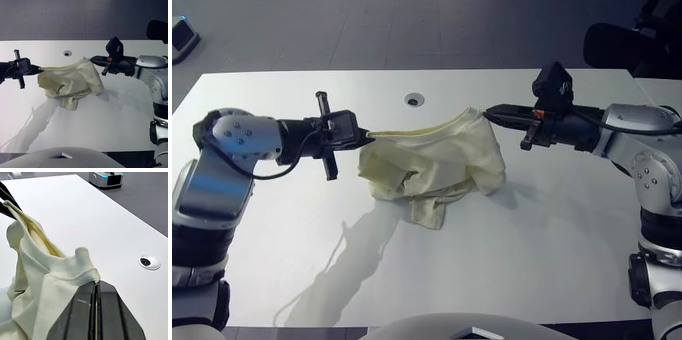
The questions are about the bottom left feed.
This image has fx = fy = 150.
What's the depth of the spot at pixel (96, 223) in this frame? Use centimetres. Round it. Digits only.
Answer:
55
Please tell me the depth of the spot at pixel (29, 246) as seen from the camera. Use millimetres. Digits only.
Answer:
168
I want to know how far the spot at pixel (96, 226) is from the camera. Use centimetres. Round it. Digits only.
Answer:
54
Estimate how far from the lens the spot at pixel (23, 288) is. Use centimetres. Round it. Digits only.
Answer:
27
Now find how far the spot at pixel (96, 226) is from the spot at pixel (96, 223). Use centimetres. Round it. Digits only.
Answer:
2
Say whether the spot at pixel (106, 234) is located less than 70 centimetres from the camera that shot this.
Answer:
Yes
